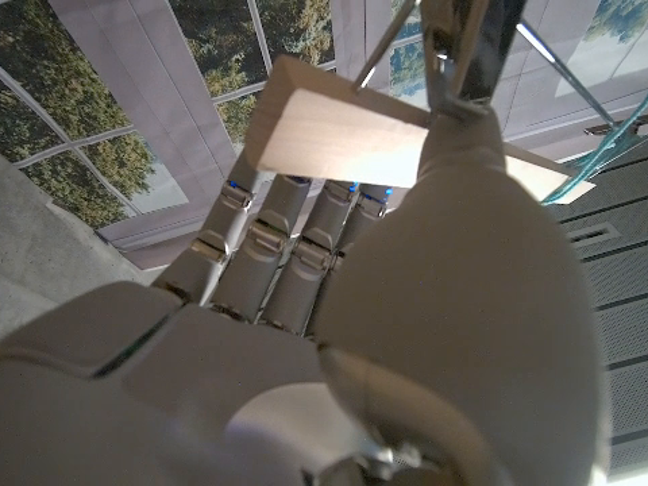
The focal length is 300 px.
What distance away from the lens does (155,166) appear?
626 millimetres

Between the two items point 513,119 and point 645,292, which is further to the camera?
point 645,292

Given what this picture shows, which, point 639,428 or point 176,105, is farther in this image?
point 639,428

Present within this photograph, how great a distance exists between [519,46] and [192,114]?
0.64 m

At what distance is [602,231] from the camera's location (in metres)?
1.48

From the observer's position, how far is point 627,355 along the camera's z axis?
3.899 ft

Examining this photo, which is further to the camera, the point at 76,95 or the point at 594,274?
the point at 594,274

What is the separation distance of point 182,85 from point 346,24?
29.5 cm

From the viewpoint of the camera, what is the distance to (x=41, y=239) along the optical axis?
0.62m

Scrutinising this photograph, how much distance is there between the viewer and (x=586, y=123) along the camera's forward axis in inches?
31.63

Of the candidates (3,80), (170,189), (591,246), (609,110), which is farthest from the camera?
(591,246)

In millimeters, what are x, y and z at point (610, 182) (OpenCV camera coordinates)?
(1449, -278, 1591)

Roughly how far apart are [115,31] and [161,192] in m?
0.30

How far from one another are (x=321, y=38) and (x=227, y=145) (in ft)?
0.86

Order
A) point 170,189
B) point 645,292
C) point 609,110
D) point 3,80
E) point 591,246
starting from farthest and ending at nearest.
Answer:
1. point 591,246
2. point 645,292
3. point 609,110
4. point 170,189
5. point 3,80

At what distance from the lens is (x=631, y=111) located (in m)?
0.80

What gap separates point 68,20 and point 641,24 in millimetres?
1017

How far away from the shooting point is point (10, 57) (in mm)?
439

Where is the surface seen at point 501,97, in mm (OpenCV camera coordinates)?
(388, -293, 685)

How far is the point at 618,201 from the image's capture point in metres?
1.53

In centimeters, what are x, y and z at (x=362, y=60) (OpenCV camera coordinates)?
(6.9, -30.7, 56.2)

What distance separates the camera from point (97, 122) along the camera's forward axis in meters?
0.53

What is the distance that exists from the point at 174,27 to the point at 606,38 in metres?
0.81
